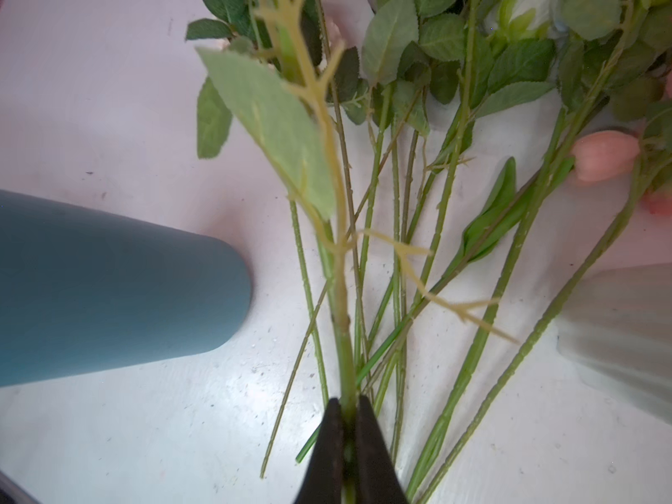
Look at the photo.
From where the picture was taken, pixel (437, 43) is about 8 inches away.
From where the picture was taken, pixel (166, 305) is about 7 inches away.
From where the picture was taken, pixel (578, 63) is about 8 inches away.
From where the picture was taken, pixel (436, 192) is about 10 inches away.
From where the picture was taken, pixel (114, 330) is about 6 inches away.
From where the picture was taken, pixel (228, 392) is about 11 inches away.
